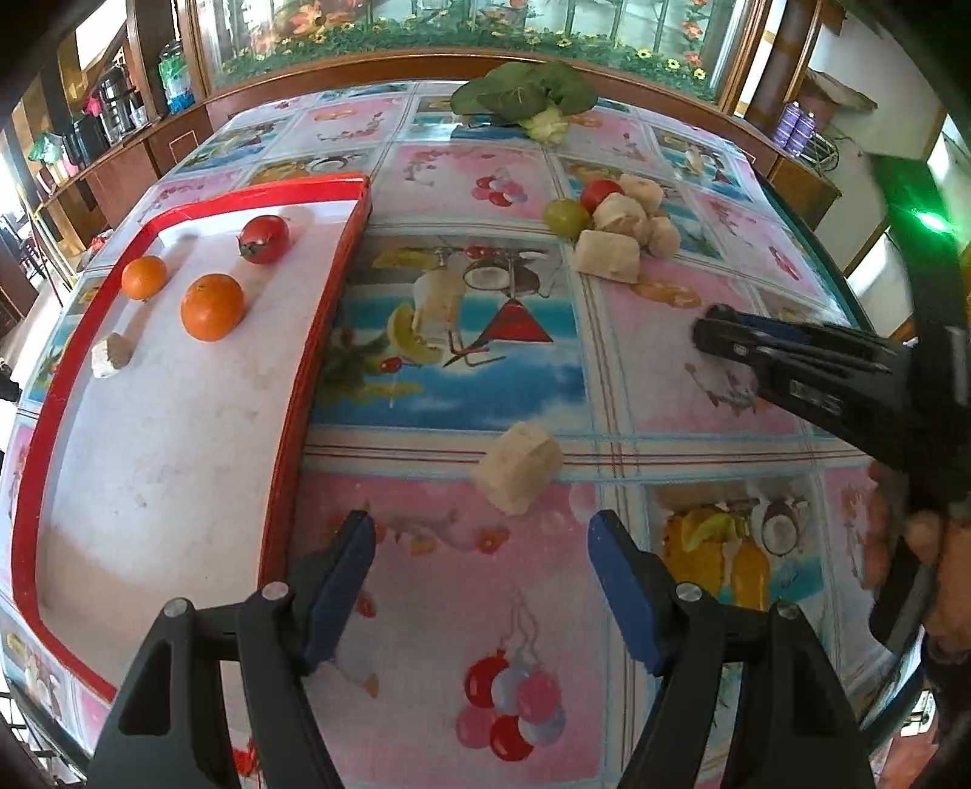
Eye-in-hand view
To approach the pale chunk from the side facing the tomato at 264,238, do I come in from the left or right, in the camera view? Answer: left
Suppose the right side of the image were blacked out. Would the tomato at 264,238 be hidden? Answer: no
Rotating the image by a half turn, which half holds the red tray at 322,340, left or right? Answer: right
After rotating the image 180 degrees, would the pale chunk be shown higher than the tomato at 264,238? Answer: yes
